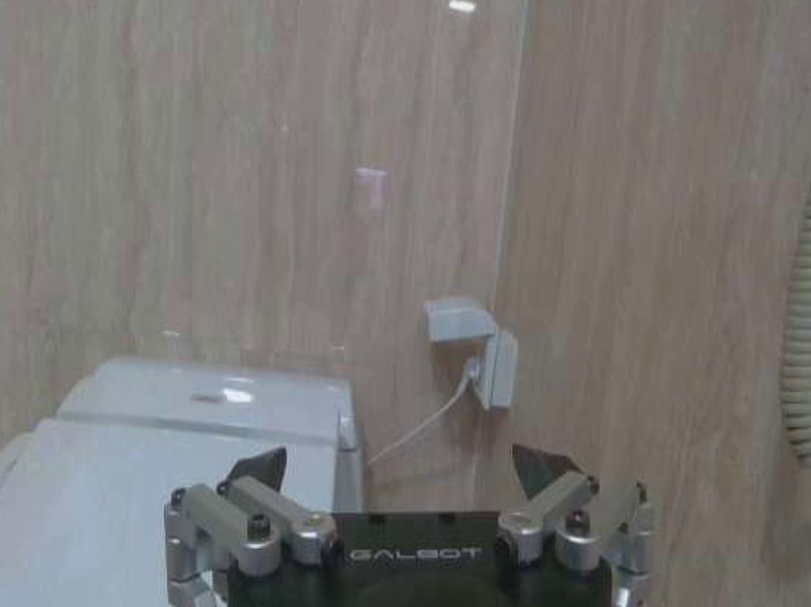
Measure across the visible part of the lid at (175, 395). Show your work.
True span ≈ 39.2 cm
Edges: (78, 385), (351, 415)
Apparent span = √((351 - 78)² + (415 - 385)²) = 275 px
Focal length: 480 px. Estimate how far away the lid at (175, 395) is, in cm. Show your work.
Depth = focal length × true span / apparent span = 480 × 39.2 / 275 = 68.4 cm
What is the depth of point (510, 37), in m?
0.896
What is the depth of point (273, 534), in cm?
13.1
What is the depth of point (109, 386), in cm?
68.5
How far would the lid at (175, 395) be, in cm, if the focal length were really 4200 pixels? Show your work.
Depth = focal length × true span / apparent span = 4200 × 39.2 / 275 = 598.7 cm
